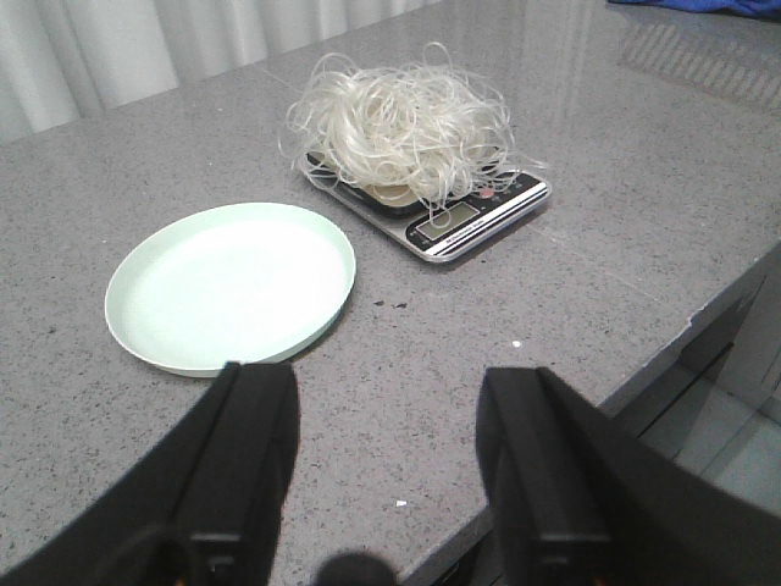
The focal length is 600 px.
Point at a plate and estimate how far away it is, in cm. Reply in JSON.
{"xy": [242, 281], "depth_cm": 46.4}
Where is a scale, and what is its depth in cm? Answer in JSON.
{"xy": [441, 237], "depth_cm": 46.9}
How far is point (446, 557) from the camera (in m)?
0.321
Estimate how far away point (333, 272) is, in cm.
45.9
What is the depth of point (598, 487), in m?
0.081
